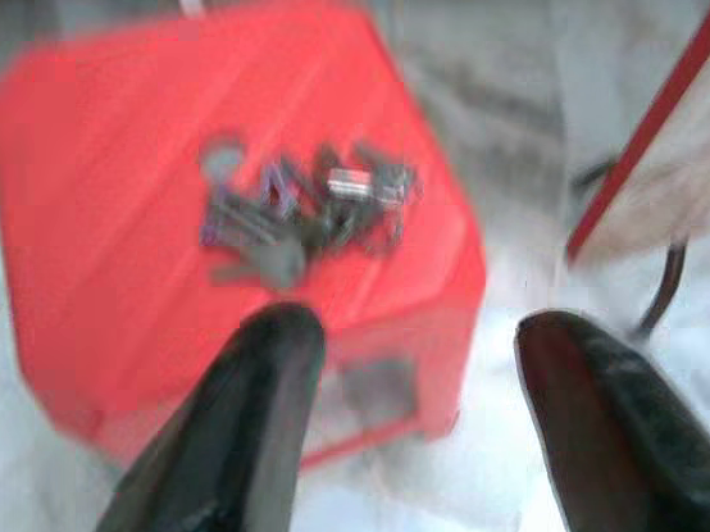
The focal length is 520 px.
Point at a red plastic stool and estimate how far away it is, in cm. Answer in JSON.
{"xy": [105, 124], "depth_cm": 32.8}
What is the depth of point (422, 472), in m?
0.672
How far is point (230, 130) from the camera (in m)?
0.329
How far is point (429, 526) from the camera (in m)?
0.648
